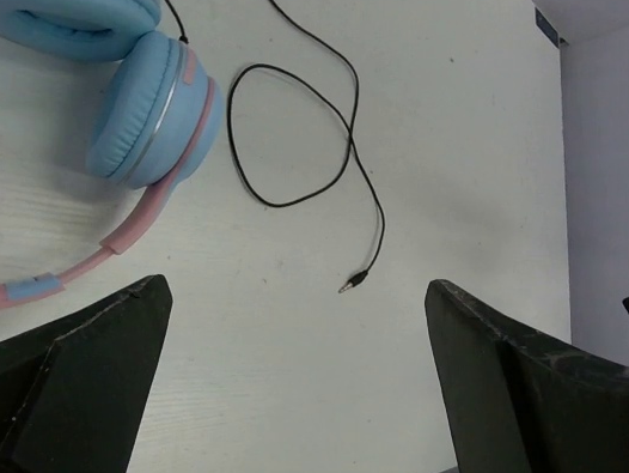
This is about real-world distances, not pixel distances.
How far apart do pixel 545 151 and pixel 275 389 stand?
0.643m

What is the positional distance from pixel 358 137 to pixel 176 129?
24.0 cm

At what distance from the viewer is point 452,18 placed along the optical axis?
1.925 feet

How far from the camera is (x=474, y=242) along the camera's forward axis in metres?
0.584

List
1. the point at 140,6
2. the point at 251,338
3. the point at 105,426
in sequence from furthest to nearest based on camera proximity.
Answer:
1. the point at 251,338
2. the point at 140,6
3. the point at 105,426

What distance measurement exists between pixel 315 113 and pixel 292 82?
3.3 centimetres

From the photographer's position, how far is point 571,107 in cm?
90.6

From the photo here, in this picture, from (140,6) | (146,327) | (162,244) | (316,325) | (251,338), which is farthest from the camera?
(316,325)

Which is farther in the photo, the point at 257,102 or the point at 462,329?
the point at 257,102

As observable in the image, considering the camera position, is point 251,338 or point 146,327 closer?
point 146,327

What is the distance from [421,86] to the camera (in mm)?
527

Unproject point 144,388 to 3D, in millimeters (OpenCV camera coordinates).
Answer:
(-48, 43, 133)

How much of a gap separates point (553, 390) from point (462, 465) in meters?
0.055

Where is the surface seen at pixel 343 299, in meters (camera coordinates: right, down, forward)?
(0.026, 0.056, 0.416)

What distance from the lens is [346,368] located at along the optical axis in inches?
16.17

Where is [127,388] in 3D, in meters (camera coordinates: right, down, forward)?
(-0.048, 0.039, 0.120)

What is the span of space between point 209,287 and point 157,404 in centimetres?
8.1

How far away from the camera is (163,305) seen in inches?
6.00

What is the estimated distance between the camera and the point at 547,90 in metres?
0.801

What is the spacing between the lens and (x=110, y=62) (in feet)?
0.929

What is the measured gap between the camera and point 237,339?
0.336m

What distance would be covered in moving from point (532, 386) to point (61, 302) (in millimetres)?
253

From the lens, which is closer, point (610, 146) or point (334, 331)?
point (334, 331)
